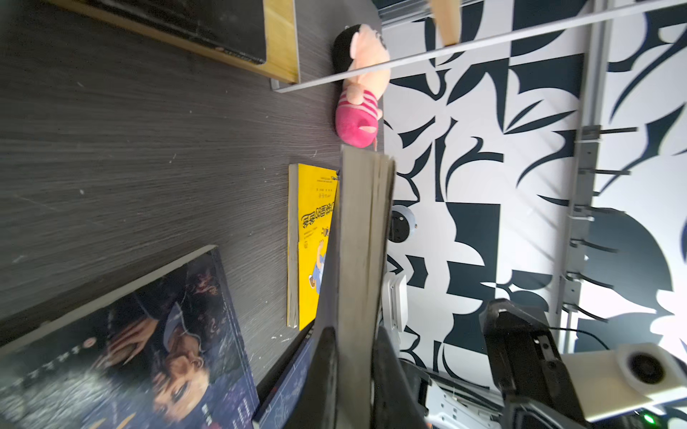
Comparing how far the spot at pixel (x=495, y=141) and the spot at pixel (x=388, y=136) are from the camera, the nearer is the spot at pixel (x=495, y=141).
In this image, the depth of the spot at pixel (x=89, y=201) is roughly 156 millimeters.
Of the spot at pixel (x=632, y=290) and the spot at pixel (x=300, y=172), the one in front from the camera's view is the spot at pixel (x=300, y=172).
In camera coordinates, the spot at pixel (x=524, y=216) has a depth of 606 millimeters.
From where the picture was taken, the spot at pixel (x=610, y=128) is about 509 millimeters away.
